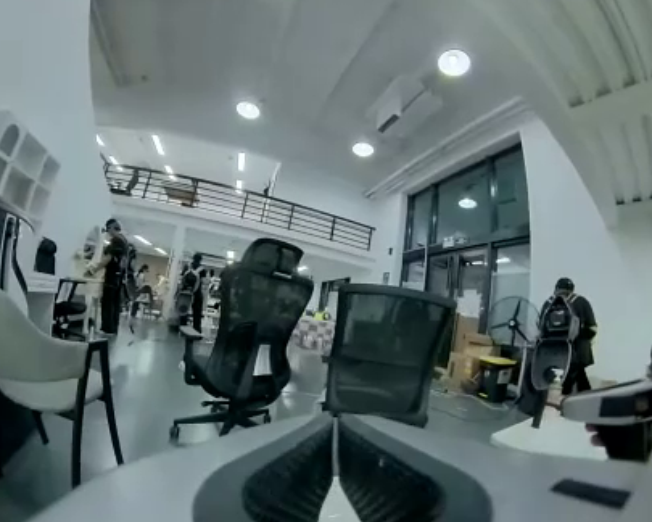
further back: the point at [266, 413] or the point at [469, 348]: point at [469, 348]
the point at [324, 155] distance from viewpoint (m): 7.0
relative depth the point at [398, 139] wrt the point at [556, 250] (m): 3.4
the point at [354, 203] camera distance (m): 7.6
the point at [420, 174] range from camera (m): 5.8
